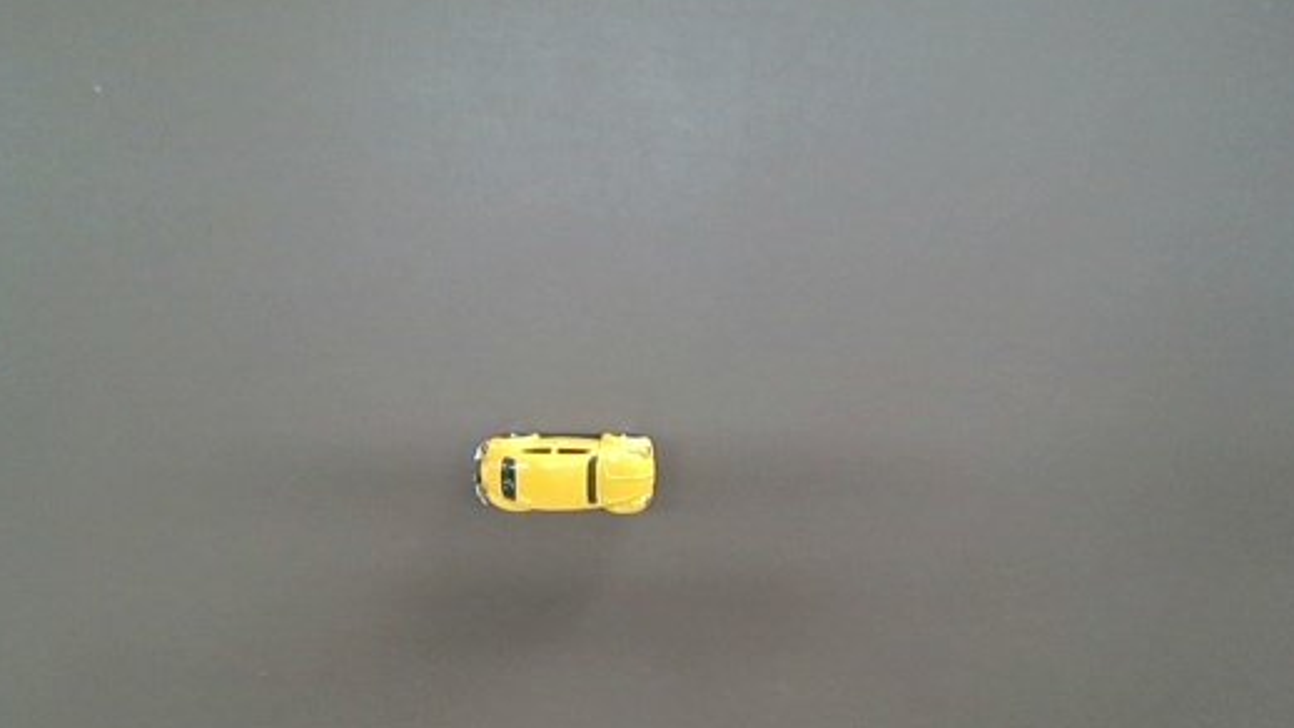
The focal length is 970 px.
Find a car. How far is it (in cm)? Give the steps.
Location: (564, 477)
Endpoints: (477, 473), (656, 473)
Span in the image = 656 - 477 = 179 px
Real span ≈ 10.8 cm
Distance = focal length × real span / span in the image = 970 × 10.8 / 179 = 58.5 cm
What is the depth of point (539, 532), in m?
0.61
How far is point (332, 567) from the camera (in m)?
0.62
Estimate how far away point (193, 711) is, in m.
0.64
